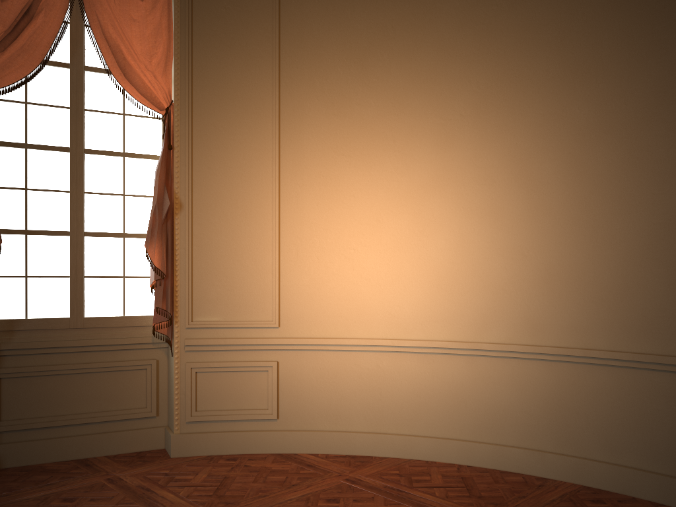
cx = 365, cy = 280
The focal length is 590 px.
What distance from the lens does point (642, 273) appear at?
3.60m

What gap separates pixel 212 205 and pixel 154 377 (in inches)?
56.2

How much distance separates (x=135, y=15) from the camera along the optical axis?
14.3ft

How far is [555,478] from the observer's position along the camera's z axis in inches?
154

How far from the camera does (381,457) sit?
4.41 metres

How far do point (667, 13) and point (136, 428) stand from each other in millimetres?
4643

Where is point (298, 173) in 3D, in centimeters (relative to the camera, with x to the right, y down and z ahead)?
(-51, -83, 452)

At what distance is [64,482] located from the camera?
12.7 ft

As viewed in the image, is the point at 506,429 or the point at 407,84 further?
the point at 407,84

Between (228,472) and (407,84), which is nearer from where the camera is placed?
(228,472)

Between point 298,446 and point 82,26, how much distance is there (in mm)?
3546

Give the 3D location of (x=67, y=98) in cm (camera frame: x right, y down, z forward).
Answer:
(-220, -135, 434)

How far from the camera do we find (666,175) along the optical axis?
350 cm

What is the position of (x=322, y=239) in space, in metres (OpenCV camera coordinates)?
(-0.33, -0.31, 4.51)

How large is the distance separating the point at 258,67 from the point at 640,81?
8.89 feet

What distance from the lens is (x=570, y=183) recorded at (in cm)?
389

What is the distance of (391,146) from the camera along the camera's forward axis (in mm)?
4424

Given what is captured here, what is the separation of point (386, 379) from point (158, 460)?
1.79 meters

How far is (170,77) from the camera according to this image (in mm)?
4430

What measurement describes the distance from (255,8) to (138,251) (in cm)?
208
